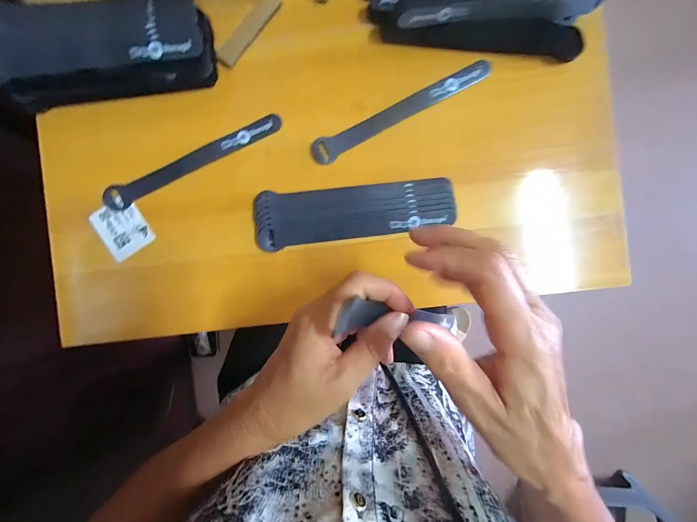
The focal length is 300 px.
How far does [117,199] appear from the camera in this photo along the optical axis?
32.0cm

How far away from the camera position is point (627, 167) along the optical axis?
1488 mm

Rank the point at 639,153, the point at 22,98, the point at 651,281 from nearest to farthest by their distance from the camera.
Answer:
the point at 22,98, the point at 651,281, the point at 639,153

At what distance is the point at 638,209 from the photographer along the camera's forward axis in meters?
1.469

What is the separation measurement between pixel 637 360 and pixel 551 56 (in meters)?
1.508

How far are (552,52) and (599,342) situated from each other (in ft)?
5.215

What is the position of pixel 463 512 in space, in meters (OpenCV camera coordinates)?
(0.076, 0.167, 0.198)

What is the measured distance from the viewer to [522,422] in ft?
0.487

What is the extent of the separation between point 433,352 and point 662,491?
168.4cm

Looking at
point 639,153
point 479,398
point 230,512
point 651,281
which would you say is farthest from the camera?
point 639,153

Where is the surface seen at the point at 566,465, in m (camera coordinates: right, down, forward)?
(0.116, 0.109, 0.159)

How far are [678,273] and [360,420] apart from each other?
1.615m

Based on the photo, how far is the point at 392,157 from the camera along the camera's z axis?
360mm

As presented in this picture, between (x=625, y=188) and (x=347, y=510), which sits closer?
(x=347, y=510)

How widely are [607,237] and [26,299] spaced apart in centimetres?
73.5

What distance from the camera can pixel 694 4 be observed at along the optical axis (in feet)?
3.430

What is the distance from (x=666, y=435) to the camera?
3.630 feet

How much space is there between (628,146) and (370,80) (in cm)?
180.1

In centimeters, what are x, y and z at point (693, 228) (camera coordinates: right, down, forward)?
(137.5, -13.0, 119.3)

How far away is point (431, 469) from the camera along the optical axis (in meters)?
0.229

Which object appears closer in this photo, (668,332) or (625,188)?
(668,332)

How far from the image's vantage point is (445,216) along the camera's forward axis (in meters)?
0.305

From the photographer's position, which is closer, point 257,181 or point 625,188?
point 257,181
